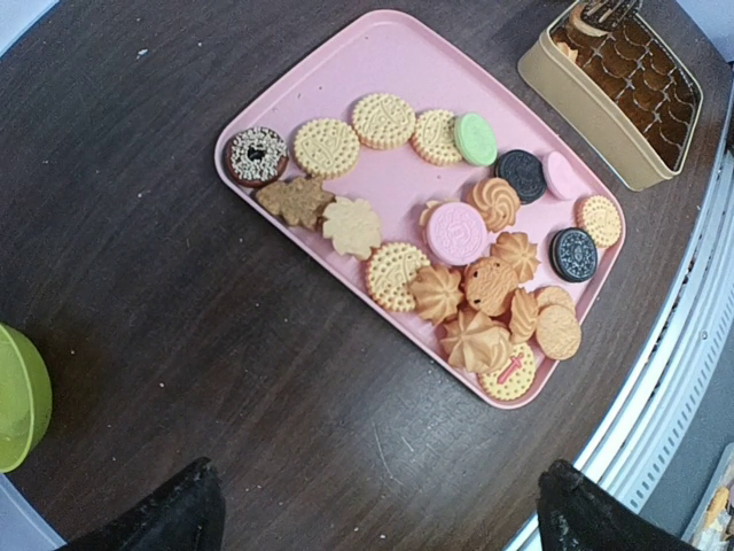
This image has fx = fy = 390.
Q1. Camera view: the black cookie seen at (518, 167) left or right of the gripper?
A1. That's right.

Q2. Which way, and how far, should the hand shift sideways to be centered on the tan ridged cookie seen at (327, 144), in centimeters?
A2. Looks like 3.9 centimeters to the left.

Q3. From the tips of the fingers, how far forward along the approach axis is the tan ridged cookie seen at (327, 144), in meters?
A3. About 0.218 meters, forward only.

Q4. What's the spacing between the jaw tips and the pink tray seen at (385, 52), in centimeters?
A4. 32.2 centimeters away.

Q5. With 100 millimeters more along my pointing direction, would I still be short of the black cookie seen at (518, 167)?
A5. yes

